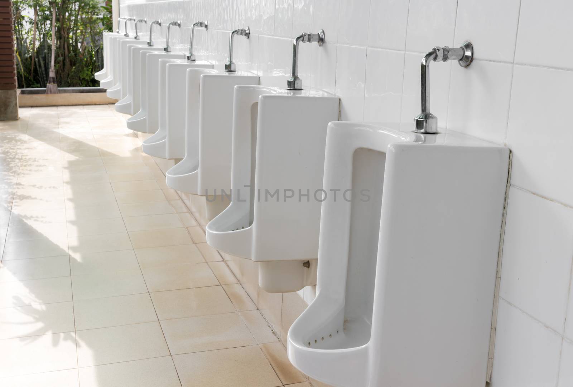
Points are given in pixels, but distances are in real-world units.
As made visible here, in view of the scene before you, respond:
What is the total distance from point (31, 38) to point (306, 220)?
794cm

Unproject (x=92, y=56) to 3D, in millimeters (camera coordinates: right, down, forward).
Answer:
(-2953, -2090, 8695)

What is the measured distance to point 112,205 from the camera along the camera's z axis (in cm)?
396

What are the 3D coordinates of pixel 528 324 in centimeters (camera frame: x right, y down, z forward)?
(43, 24, 102)

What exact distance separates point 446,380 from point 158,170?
13.3 ft

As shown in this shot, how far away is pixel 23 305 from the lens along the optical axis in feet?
8.18

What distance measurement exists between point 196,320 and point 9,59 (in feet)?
18.2

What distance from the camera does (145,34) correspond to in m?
5.11

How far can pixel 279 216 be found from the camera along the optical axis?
1.69m

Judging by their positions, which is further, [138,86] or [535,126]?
[138,86]

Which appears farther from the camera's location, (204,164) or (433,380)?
(204,164)

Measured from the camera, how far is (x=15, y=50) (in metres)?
8.14

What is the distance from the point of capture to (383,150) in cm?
117

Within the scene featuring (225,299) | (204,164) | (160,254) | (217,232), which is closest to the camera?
(217,232)

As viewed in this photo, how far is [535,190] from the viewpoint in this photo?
986 mm

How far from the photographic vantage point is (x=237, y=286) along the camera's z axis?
2.83 metres

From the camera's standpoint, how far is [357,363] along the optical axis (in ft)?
3.51

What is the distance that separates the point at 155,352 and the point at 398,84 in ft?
4.65

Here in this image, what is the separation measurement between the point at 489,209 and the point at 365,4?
746 millimetres

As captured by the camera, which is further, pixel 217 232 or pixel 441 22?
pixel 217 232

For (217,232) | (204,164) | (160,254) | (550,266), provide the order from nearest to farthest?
(550,266) < (217,232) < (204,164) < (160,254)

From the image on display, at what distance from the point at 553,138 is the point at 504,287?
0.99 feet

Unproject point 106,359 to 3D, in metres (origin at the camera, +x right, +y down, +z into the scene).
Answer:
(-0.67, 0.62, 2.12)
